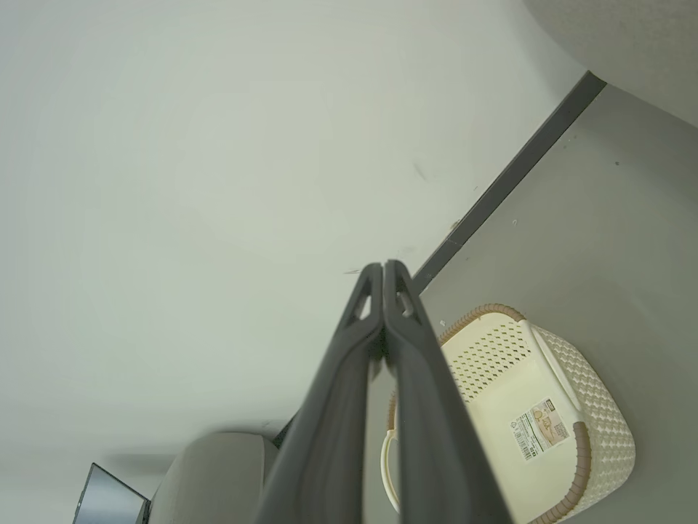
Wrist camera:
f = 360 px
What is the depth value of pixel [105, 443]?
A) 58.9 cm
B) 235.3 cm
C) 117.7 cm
C
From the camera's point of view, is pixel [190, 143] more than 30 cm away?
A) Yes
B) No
A
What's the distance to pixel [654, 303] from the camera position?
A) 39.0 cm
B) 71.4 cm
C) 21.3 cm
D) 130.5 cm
A
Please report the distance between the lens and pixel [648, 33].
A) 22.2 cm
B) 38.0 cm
A
